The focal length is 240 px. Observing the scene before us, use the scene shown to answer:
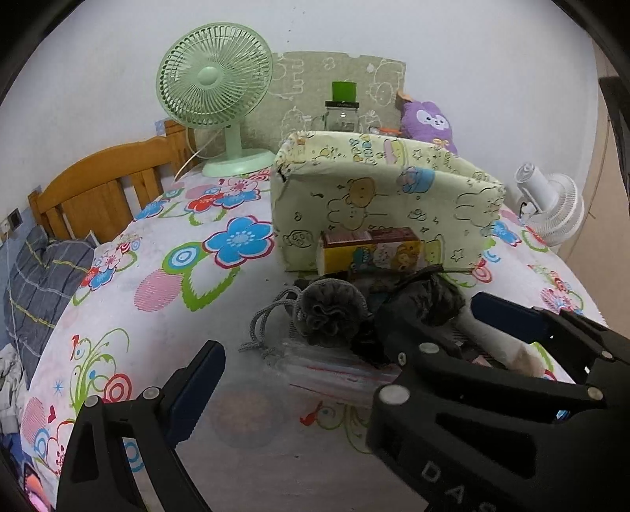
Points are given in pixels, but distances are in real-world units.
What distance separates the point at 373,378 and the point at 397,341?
5.8 centimetres

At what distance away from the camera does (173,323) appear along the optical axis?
168 mm

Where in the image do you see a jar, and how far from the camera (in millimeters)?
[343, 114], 408 millimeters

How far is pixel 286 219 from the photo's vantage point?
6.76 inches

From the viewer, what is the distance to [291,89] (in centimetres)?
46.8

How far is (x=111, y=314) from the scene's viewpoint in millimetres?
167

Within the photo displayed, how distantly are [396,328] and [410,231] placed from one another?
0.317 feet

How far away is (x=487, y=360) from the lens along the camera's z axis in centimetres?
13.7

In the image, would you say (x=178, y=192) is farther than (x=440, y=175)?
Yes

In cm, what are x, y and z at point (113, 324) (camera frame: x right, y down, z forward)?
(-18.7, 4.5, 16.0)

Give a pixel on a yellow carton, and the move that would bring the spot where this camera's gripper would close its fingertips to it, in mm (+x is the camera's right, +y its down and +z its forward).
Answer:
(370, 250), offset (36, -51, 30)

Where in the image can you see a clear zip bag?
(339,374)

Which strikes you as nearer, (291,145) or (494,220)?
(494,220)

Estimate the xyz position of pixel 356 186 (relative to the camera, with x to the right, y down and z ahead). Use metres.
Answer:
(0.027, -0.060, 0.155)

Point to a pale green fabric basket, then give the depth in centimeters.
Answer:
[374,205], 16.7 centimeters

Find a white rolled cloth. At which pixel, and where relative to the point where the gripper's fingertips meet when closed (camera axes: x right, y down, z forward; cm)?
[496,347], offset (13.2, 1.8, 0.7)

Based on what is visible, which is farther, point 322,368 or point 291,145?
point 291,145

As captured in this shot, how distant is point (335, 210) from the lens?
168 mm

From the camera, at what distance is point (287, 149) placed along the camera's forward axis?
18.8 cm

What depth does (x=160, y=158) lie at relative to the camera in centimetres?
50.5

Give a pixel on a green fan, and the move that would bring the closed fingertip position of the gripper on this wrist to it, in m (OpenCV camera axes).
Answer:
(215, 79), offset (-0.166, -0.353, 0.140)

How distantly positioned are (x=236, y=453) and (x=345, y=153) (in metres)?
0.310

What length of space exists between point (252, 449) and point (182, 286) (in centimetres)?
15.5
